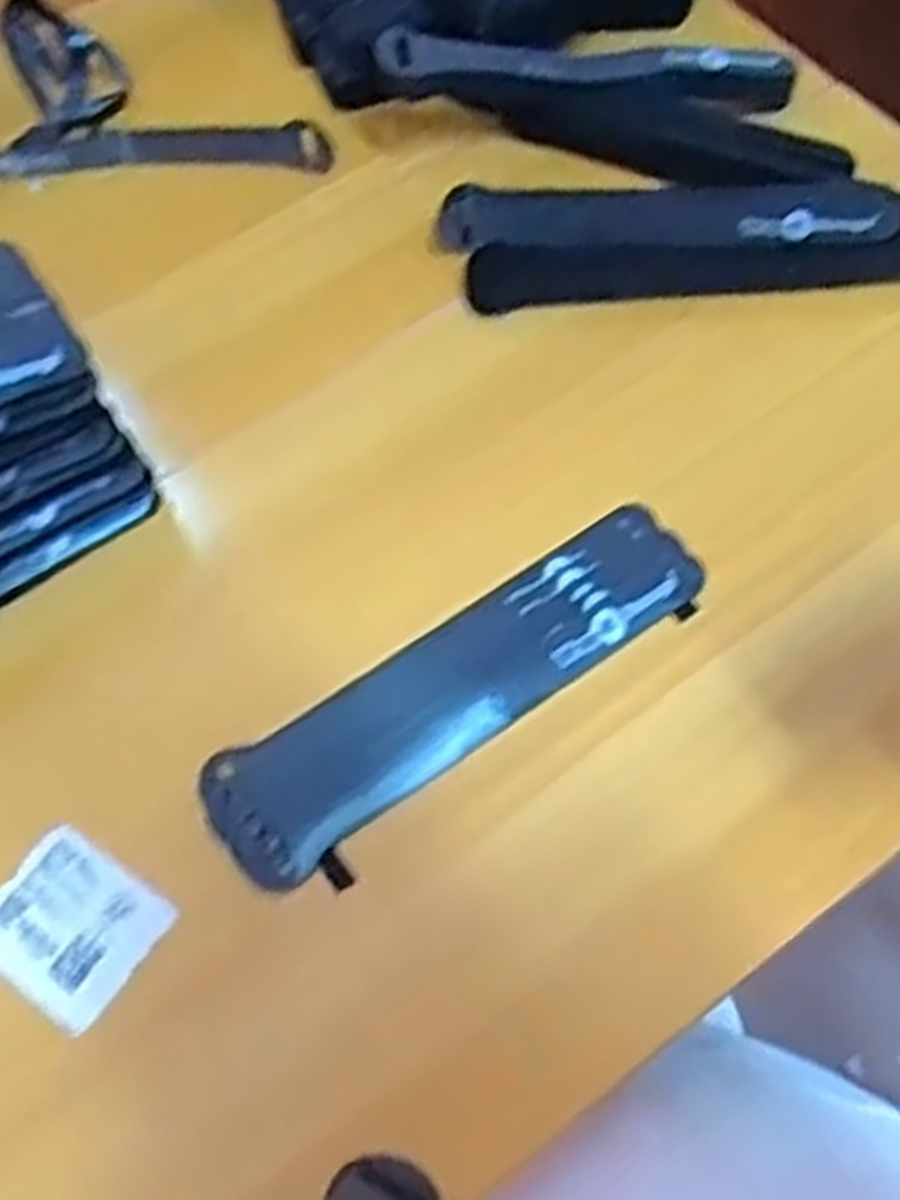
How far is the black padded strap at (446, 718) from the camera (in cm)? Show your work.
Edges: (227, 852), (701, 564)
True size ≈ 20.6 cm
Apparent size = sqrt((701 - 227)^2 + (852 - 564)^2) = 555 px
Focal length ≈ 1300 px
Distance = focal length * true size / apparent size = 1300 * 20.6 / 555 = 48.3 cm
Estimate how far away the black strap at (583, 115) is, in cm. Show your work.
Edges: (376, 43), (851, 175)
True size ≈ 23.0 cm
Apparent size = sqrt((851 - 376)^2 + (175 - 43)^2) = 493 px
Distance = focal length * true size / apparent size = 1300 * 23.0 / 493 = 60.6 cm
